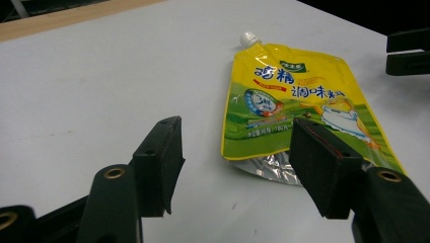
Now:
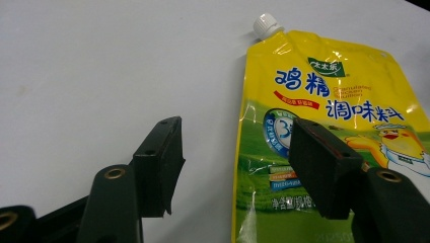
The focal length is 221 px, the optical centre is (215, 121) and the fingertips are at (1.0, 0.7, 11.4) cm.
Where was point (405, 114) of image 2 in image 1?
[348, 94]
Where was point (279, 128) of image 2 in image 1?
[255, 98]
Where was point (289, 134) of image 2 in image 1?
[262, 103]
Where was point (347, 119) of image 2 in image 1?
[305, 97]
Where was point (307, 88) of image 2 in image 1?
[278, 78]
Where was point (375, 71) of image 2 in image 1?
[329, 68]
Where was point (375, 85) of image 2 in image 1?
[328, 77]
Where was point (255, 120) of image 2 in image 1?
[238, 94]
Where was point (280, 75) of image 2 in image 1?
[258, 70]
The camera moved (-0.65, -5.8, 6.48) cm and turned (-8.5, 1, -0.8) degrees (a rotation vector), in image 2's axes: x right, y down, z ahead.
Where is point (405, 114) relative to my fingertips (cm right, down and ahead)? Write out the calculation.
Match in image 1: (348, 94)
Lens distortion: small
With the camera's turn undone = (348, 94) rotated by (8.5, -1, 0.8) degrees = (347, 62)
Disparity in x = 347 - 405 = -58 px
Pixels from centre = 347 - 215 = 132 px
Depth = (focal length * move right - pixels from centre * move ahead) / disparity = (221 * (-0.65) - 132 * 6.48) / (-58) = (-143.65 - 855.36) / (-58) = -999.01 / (-58) = 17.2 cm
Right of the camera: about 15.0 cm
Down from the camera: about -0.5 cm
From the fingertips = (right, down, depth) - fingertips = (15.0, -0.5, 17.2) - (1.0, 0.7, 11.4) = (14.0, -1.2, 5.8) cm
Would closing now pinch that exact spot? no
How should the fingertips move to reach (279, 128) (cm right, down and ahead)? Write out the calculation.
Match in image 1: (255, 98)
Lens distortion: small
With the camera's turn undone = (255, 98) rotated by (8.5, -1, 0.8) degrees = (253, 65)
Disparity in y = 65 - 128 = -63 px
Pixels from centre = 65 - 121 = -56 px
Depth = (focal length * move down - pixels from centre * move ahead) / disparity = (221 * (-5.8) - (-56) * 6.48) / (-63) = (-1281.8 - (-362.88)) / (-63) = -918.92 / (-63) = 14.6 cm
Right of the camera = (x - centre x) * depth / focal length = (279 - 215) * 14.6 / 221 = 4.2 cm
Down from the camera = (y - centre y) * depth / focal length = (128 - 121) * 14.6 / 221 = 0.5 cm
From the fingertips = (right, down, depth) - fingertips = (4.2, 0.5, 14.6) - (1.0, 0.7, 11.4) = (3.2, -0.2, 3.2) cm
Would closing now pinch that exact spot? no
